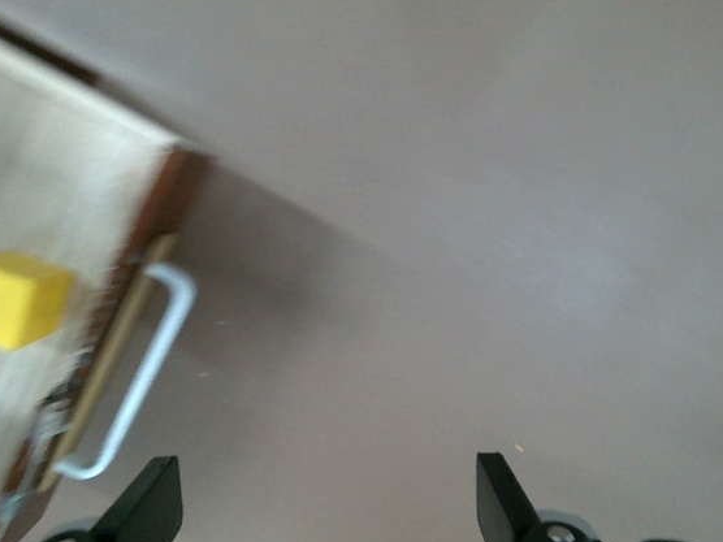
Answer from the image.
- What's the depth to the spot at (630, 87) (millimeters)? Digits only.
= 448
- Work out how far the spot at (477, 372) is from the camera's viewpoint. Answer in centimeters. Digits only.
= 47.9
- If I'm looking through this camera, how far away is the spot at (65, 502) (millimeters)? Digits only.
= 507
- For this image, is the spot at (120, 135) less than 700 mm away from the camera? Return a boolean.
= true
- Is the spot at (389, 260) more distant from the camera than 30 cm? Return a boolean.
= true
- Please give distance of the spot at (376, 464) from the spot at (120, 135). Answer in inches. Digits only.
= 14.5
